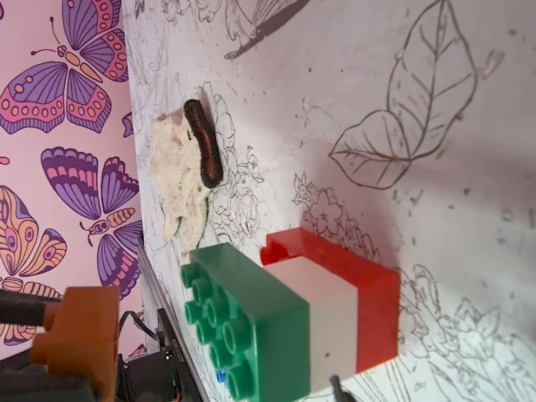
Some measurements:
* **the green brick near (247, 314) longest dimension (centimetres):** 6.5
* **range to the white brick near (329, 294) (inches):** 4.6
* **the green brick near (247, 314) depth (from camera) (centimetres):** 10.9
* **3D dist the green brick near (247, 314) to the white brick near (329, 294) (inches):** 1.1
